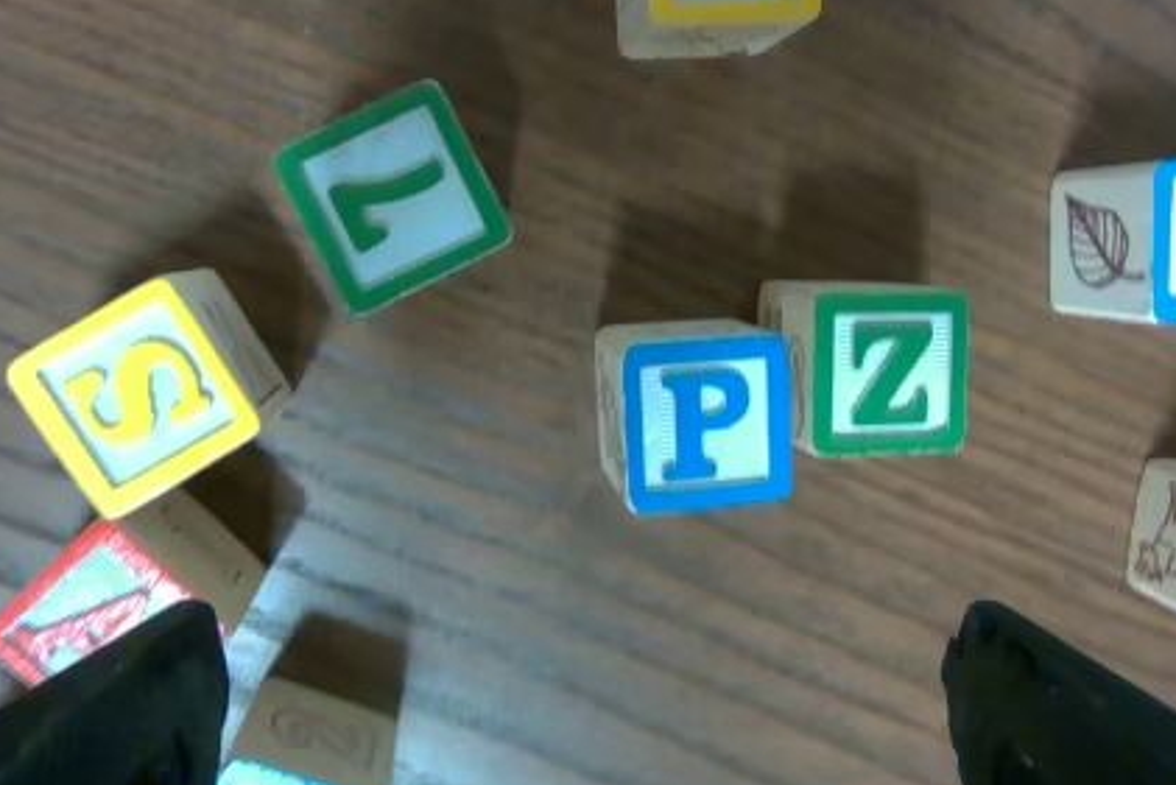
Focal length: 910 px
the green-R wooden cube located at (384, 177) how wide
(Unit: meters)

The green-R wooden cube located at (384, 177) has a width of 0.030 meters.

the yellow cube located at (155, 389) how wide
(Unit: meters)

The yellow cube located at (155, 389) has a width of 0.036 meters.

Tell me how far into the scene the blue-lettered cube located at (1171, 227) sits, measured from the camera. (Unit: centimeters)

Looking through the camera, the blue-lettered cube located at (1171, 227) is about 16.7 centimeters away.

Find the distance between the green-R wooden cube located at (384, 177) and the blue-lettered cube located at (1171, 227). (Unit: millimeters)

The distance from the green-R wooden cube located at (384, 177) to the blue-lettered cube located at (1171, 227) is 143 millimeters.

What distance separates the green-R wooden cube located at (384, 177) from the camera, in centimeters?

Along the camera's viewing axis, the green-R wooden cube located at (384, 177) is 14.6 centimeters out.

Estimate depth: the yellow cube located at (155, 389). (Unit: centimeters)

Relative to the camera, the yellow cube located at (155, 389) sits at a depth of 14.5 centimeters.

